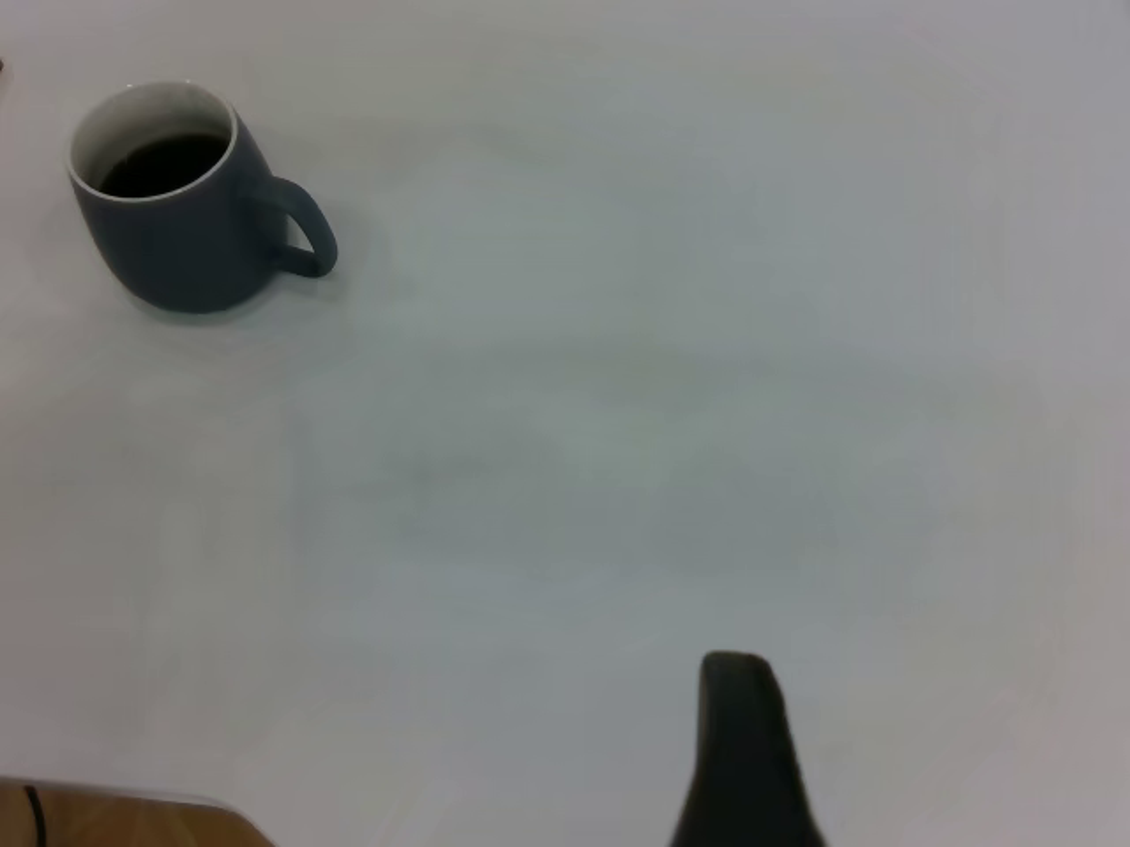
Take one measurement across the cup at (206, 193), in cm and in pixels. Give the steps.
Actual span ≈ 9.9 cm
Edges: (115, 273), (258, 149)
Span in the image = sqrt((258 - 115)^2 + (273 - 149)^2) = 189 px
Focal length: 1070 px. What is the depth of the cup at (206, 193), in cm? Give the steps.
Depth = focal length * actual span / span in the image = 1070 * 9.9 / 189 = 56.0 cm
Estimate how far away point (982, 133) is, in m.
0.645
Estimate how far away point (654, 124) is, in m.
0.646
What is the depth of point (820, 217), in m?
0.611
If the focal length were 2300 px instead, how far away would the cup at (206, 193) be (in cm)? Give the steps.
Depth = focal length * actual span / span in the image = 2300 * 9.9 / 189 = 120.5 cm
